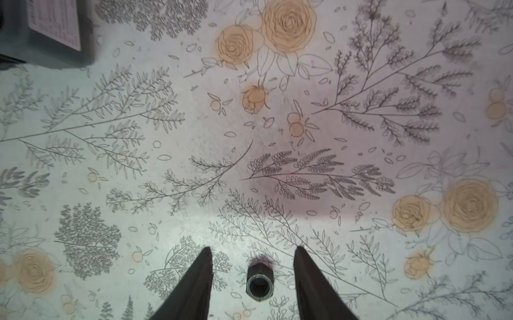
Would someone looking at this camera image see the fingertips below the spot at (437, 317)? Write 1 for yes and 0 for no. 0
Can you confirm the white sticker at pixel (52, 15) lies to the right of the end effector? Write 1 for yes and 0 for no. 0
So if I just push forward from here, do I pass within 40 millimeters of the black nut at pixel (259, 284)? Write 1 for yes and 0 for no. 0
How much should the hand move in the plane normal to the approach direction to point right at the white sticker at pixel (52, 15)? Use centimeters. left: 12.0 centimeters, then up: 11.0 centimeters
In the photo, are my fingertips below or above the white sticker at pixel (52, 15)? below
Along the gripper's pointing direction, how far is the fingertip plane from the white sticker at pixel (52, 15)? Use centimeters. ~7.3 centimeters
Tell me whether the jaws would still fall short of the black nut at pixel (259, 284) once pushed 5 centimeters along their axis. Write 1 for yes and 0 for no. 0
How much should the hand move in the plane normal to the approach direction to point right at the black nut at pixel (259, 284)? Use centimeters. right: 0.6 centimeters, then down: 6.2 centimeters
